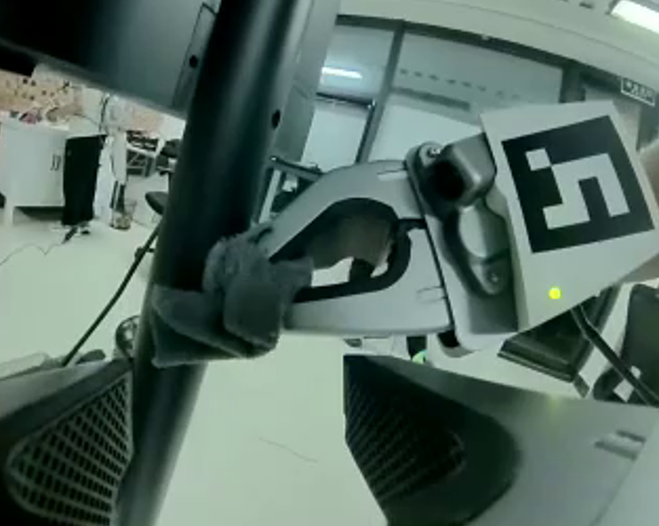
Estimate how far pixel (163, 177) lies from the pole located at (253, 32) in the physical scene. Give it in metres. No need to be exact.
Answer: 3.07 m.
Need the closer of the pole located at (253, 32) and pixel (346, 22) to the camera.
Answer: The pole located at (253, 32).
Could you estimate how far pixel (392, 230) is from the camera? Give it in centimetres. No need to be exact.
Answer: 17 cm.
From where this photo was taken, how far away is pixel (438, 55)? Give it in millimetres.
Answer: 2769 mm.
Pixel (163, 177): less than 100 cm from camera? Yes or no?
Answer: No.
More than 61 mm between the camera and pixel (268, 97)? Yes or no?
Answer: Yes.
